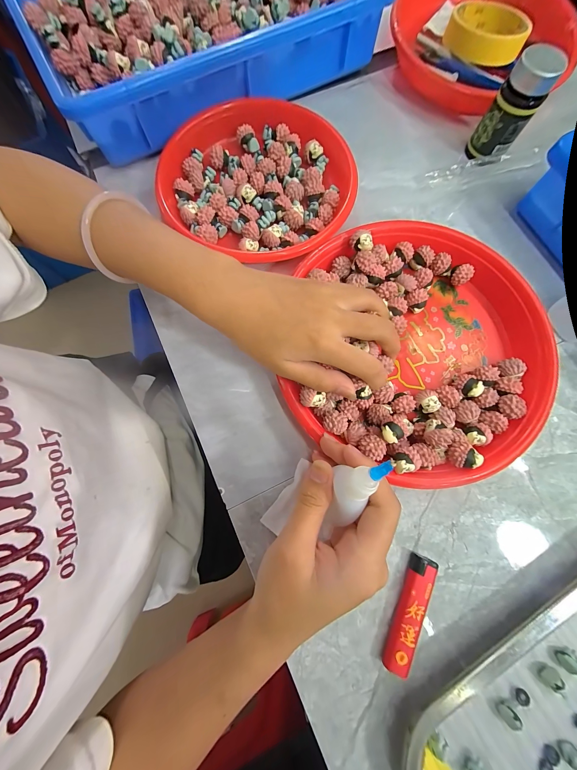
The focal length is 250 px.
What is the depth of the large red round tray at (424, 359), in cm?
22.7
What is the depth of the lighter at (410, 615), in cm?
19.3
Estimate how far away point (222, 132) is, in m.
0.252
